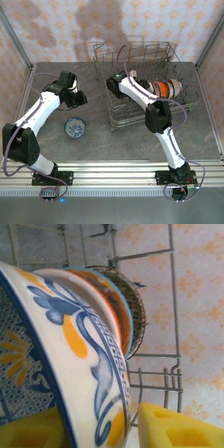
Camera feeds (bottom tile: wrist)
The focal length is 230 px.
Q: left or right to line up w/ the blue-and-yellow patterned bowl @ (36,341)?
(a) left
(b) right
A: a
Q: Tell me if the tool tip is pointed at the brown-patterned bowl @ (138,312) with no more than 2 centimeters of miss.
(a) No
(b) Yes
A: a
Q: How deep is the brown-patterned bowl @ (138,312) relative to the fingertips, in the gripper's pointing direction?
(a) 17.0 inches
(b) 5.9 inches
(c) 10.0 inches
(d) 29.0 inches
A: b
